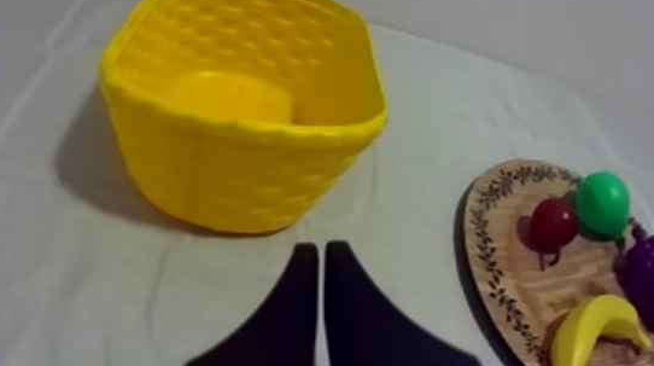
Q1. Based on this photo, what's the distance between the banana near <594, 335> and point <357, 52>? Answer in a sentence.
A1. The distance separating the banana near <594, 335> and point <357, 52> is roughly 0.308 meters.

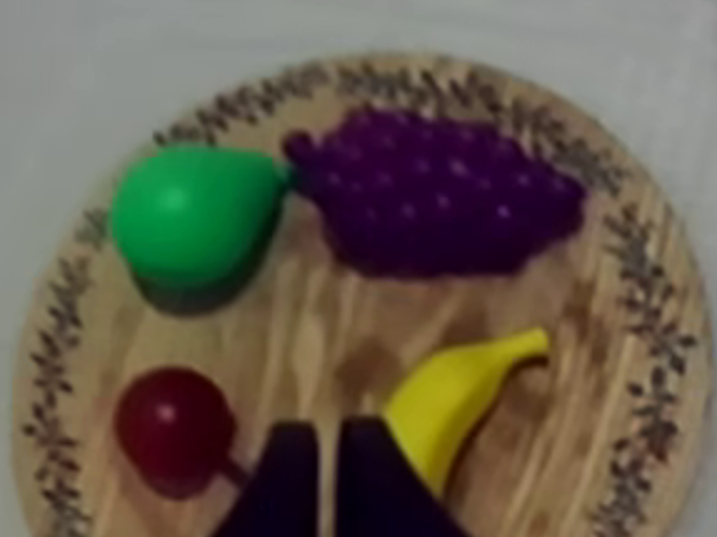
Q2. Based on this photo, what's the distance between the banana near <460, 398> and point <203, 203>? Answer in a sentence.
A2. The distance separating the banana near <460, 398> and point <203, 203> is roughly 0.145 meters.

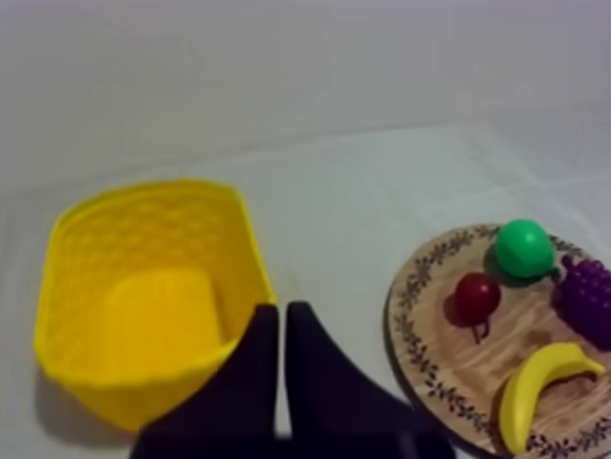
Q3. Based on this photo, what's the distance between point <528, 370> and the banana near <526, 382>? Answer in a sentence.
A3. The distance separating point <528, 370> and the banana near <526, 382> is roughly 0.014 meters.

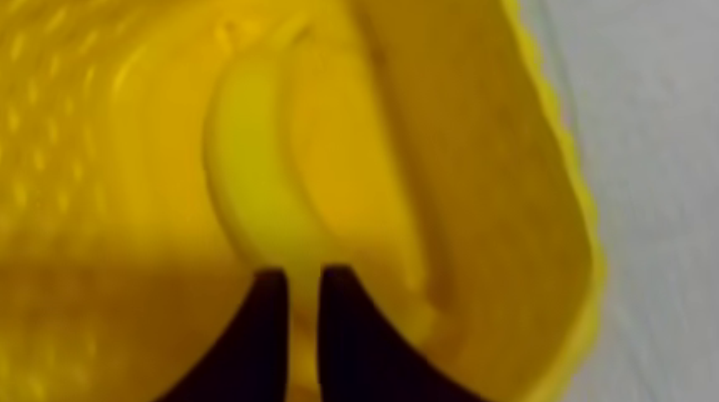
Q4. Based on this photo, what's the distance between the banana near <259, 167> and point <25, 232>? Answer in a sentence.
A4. The distance separating the banana near <259, 167> and point <25, 232> is roughly 0.100 meters.

